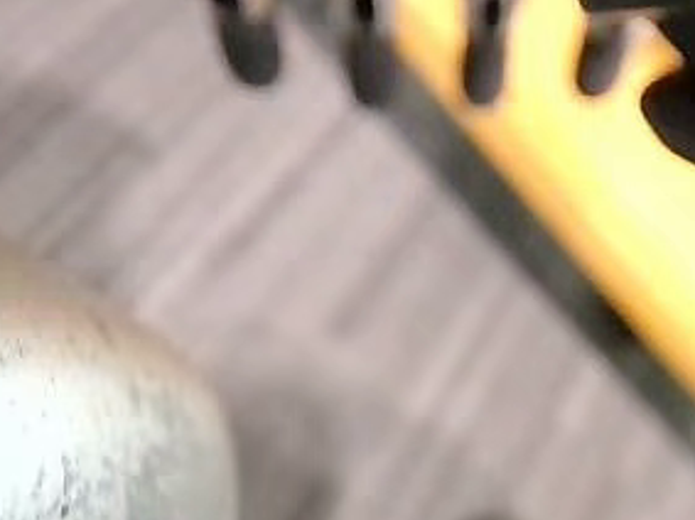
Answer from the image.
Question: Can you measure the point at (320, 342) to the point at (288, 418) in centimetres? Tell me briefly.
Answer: 6.5 cm

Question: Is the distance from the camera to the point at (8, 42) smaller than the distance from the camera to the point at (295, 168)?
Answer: Yes.

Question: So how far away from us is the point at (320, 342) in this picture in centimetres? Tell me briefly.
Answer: Approximately 61.1 cm.

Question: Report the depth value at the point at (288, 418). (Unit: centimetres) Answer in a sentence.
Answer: That's 59.3 cm.

